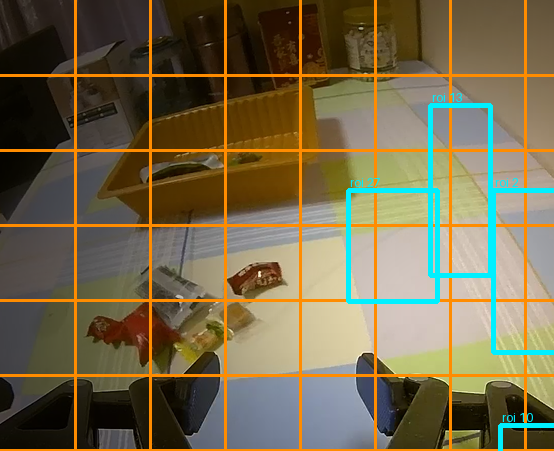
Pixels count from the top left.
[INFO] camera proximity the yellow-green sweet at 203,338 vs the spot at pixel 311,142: The yellow-green sweet at 203,338
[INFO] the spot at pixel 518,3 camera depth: 0.363 meters
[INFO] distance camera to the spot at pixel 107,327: 0.336 meters
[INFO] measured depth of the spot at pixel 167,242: 0.437 meters
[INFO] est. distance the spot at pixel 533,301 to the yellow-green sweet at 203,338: 0.293 meters
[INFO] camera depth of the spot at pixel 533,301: 0.275 meters
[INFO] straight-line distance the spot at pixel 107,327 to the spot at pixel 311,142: 0.287 meters
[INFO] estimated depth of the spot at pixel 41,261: 0.463 meters
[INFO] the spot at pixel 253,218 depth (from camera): 0.435 meters
